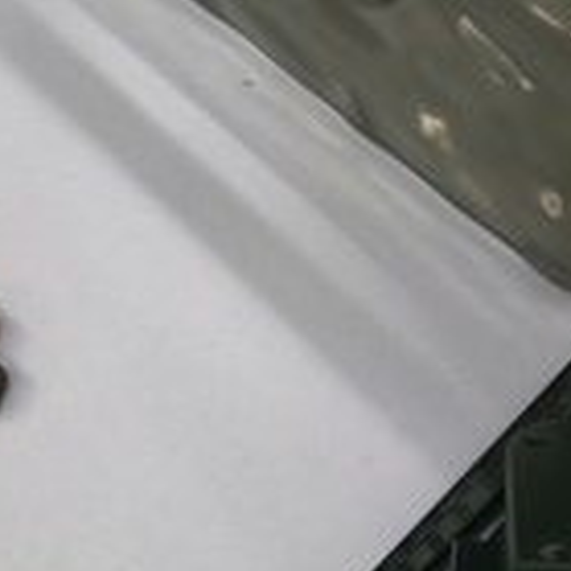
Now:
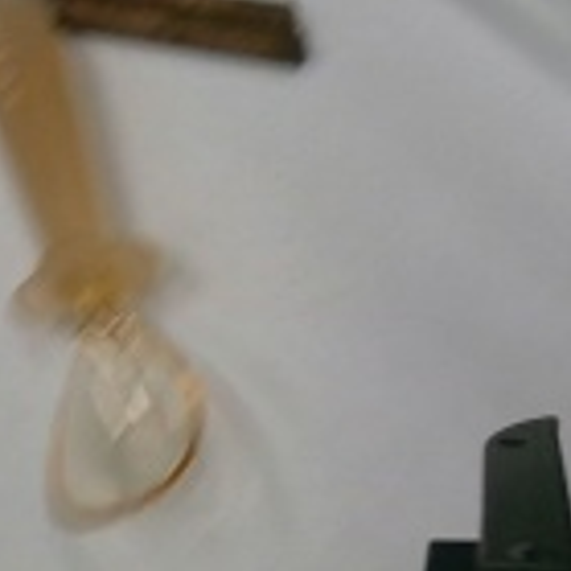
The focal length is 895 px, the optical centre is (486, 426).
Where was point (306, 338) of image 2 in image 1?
out of view
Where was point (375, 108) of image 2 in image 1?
[113, 488]
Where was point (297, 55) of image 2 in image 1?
out of view
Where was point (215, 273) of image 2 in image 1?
out of view
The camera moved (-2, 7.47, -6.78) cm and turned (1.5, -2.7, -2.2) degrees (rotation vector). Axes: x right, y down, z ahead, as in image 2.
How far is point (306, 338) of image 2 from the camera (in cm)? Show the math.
Same point in image 1: out of view, so can't triangulate
Depth by eye ≈ 16.3 cm
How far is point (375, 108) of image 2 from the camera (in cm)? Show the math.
Same point in image 1: (113, 488)
Lens distortion: small
Corrected for the turn = (113, 488) rotated by (-1.5, 2.7, 2.2) degrees = (158, 497)
Parallax in y = 497 − 108 = 389 px
Pixels from centre = 497 − 426 = 71 px
Depth = (focal length × move down − pixels from centre × move ahead) / parallax = (895 × 7.47 − 71 × (-6.78)) / 389 = (6685.65 − (-481.38)) / 389 = 7167.03 / 389 = 18.4 cm
